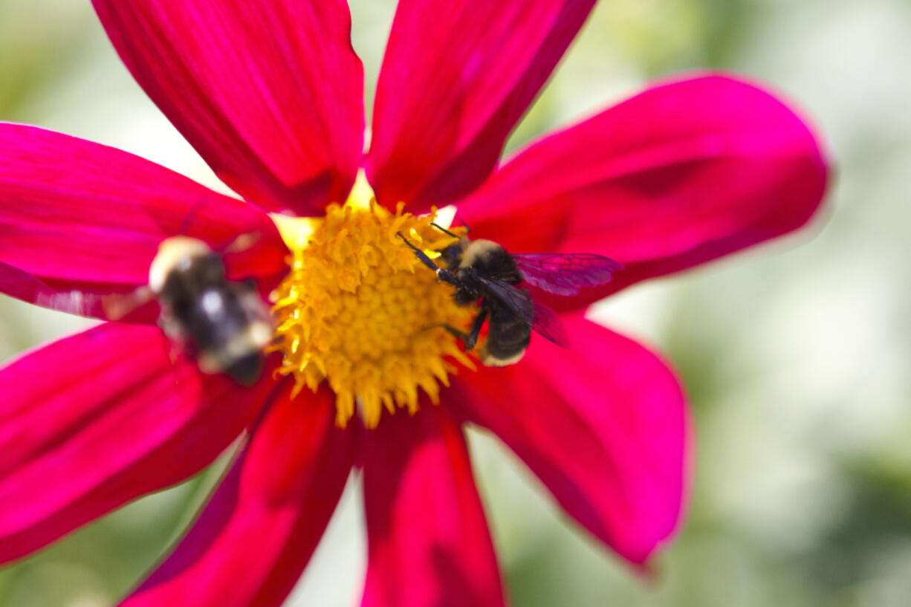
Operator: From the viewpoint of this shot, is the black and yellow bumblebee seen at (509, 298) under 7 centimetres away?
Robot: no
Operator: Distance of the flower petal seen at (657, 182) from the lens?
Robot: Somewhere near 13 centimetres.
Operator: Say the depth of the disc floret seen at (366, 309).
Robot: It's roughly 14 centimetres from the lens.
